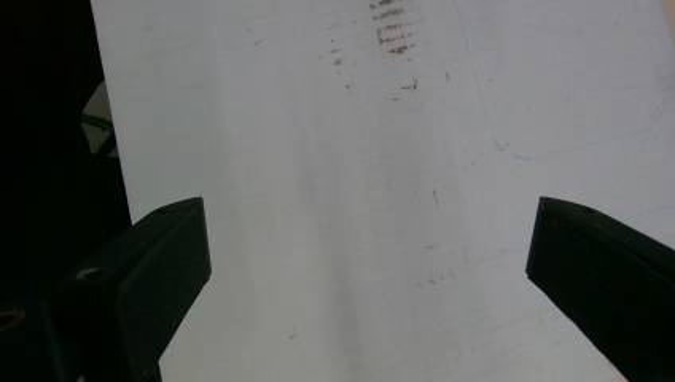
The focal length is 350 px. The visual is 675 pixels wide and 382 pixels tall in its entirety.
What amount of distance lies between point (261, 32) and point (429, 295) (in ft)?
0.843

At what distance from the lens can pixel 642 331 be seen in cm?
6.5

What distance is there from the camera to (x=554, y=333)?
0.950 ft

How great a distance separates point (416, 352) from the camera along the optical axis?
27.7 centimetres

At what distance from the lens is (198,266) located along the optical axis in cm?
8.9

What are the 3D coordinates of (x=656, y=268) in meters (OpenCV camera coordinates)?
(0.059, 0.014, 0.063)

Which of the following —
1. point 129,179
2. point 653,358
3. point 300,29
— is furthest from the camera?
point 300,29

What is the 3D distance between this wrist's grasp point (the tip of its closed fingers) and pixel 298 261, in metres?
0.173

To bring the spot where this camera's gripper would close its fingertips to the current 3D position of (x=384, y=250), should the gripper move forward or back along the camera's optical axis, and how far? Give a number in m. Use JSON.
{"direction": "forward", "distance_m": 0.169}

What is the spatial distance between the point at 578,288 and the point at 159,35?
0.318 metres

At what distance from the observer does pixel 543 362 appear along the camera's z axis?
28.7 centimetres

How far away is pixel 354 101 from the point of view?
0.289 metres

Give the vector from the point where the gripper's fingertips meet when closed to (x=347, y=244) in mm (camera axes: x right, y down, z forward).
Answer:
(1, 34, 166)

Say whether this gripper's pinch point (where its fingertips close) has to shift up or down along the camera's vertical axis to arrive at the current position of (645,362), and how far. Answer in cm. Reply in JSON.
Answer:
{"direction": "down", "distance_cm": 2.4}

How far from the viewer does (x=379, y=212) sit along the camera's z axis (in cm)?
28.3

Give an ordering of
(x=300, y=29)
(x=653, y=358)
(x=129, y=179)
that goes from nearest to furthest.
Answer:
(x=653, y=358) < (x=129, y=179) < (x=300, y=29)

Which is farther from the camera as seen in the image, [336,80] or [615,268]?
[336,80]

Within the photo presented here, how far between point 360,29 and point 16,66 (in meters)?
0.378

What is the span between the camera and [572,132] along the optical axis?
306 millimetres

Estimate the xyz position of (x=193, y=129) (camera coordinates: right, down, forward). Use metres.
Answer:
(-0.113, -0.049, 0.274)

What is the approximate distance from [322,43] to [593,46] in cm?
24.9

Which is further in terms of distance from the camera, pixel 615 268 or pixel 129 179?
pixel 129 179

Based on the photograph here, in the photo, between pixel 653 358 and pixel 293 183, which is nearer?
pixel 653 358

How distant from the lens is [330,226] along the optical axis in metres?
0.279

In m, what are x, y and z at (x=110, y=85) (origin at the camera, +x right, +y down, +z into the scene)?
(-0.178, -0.084, 0.271)

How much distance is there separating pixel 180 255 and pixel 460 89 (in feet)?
0.925

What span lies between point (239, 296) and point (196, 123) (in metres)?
0.141
